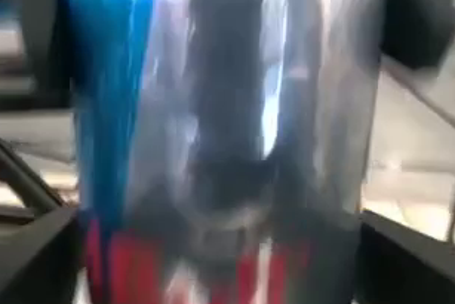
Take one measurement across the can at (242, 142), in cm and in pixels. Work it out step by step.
True span ≈ 5.1 cm
Opposite edges: (76, 142), (368, 142)
Span in pixels = 368 - 76 = 292 px
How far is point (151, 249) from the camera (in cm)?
7.9
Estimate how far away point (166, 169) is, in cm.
7.6
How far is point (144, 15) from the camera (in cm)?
7.2
